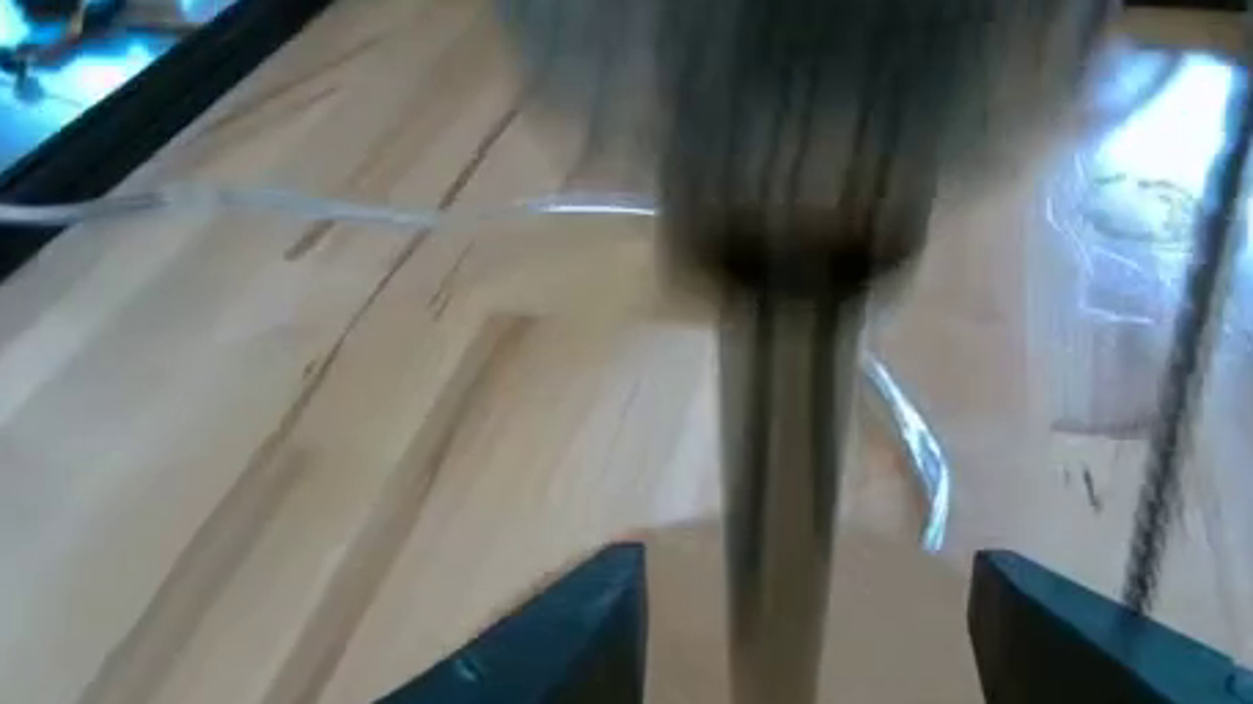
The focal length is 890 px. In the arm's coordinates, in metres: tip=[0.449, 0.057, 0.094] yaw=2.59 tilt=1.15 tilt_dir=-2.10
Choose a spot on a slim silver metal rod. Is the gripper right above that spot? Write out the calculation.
Slim silver metal rod: at (787, 488)
Spot straight below the gripper: (787, 591)
Offset right in the image ~ -0.001 m
Offset up in the image ~ -0.004 m
Image right, in the arm's axes = (cos(yaw), sin(yaw)) = (cos(2.59), sin(2.59)) = (-0.852, 0.524)
Image up, in the arm's axes = (-sin(yaw), cos(yaw)) = (-0.524, -0.852)
Move = offset right * image right + offset up * image up = -0.001 * (-0.852, 0.524) + (-0.004) * (-0.524, -0.852) = (0.003, 0.003) m
Goal = tip + move = (0.449, 0.057) + (0.003, 0.003) = (0.452, 0.060) m
Distance to move = sqrt(0.003**2 + 0.003**2) = 0.004 m
Lined up (within 0.02 m)? 0.004 < 0.02, so yes
